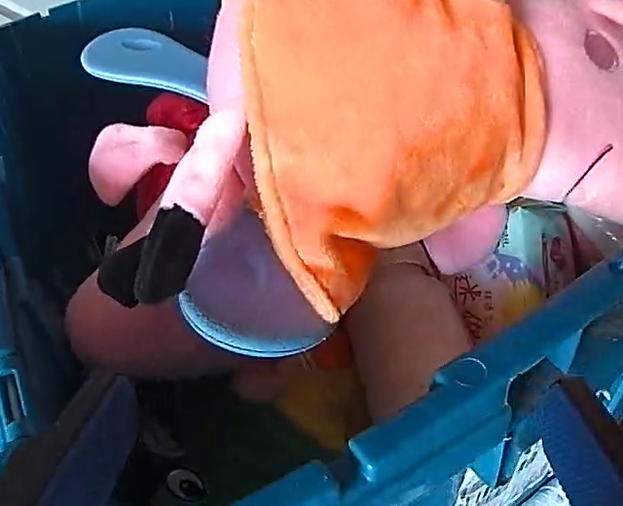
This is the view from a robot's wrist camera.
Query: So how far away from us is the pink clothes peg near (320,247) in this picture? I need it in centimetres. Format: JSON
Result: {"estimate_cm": null}
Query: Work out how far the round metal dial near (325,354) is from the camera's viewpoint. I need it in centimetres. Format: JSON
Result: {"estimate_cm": null}
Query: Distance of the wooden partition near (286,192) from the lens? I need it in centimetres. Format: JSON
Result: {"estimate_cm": null}
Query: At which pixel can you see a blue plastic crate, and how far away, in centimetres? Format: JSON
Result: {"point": [414, 466], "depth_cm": 15.3}
